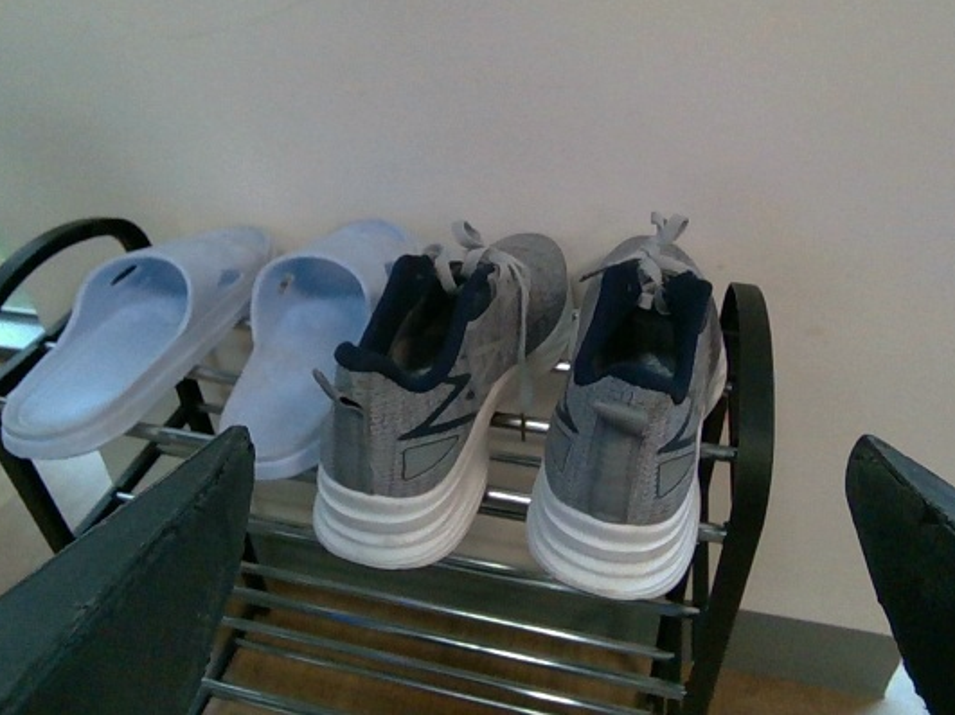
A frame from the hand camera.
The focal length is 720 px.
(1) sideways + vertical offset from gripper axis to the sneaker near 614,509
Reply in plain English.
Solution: 0.048 meters right and 0.184 meters down to line up with the sneaker near 614,509.
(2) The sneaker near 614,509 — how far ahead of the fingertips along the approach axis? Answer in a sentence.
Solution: That'd be 0.161 meters.
